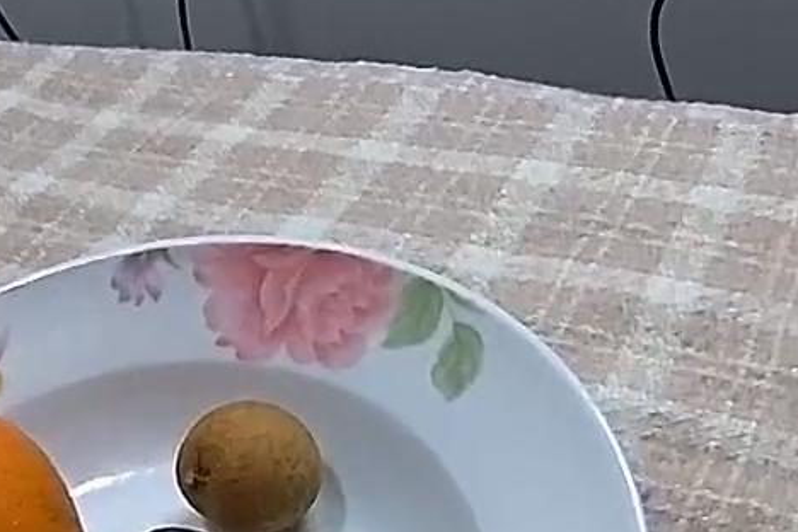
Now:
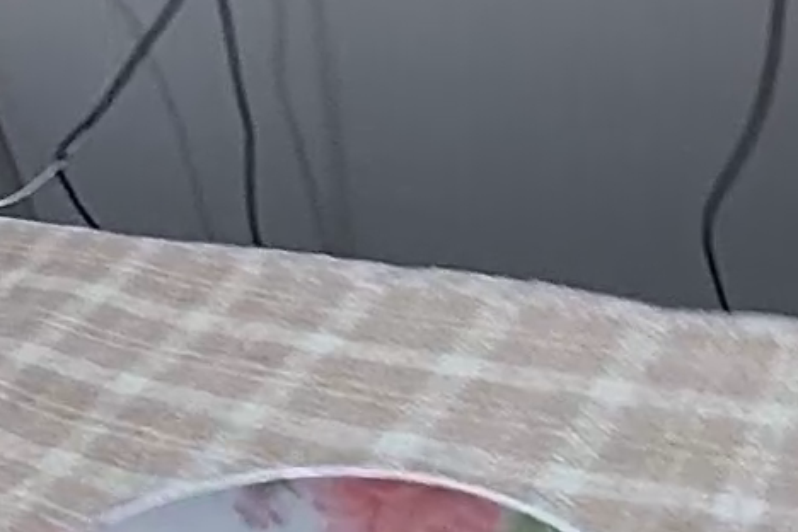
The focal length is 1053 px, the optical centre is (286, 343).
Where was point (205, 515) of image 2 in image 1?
[79, 292]
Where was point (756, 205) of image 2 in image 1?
[709, 12]
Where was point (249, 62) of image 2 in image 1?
out of view
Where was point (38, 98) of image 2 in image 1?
out of view
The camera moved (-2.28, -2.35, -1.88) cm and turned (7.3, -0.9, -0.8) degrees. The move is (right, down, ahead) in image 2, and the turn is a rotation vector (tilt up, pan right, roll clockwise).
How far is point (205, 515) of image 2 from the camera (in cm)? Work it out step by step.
Same point in image 1: (79, 292)
Lens distortion: small
With the camera's turn undone = (79, 292) rotated by (-7.3, 0.9, 0.8) degrees = (96, 424)
Parallax in x = 96 - 205 = -109 px
Pixels from centre = 96 - 286 = -190 px
Depth = (focal length * move right - pixels from centre * move ahead) / parallax = (1053 * (-2.28) - (-190) * (-1.88)) / (-109) = (-2400.84 - 357.2) / (-109) = -2758.04 / (-109) = 25.3 cm
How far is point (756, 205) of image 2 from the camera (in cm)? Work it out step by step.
Same point in image 1: (709, 12)
Lens distortion: too large to triangulate
Depth: about 43.4 cm
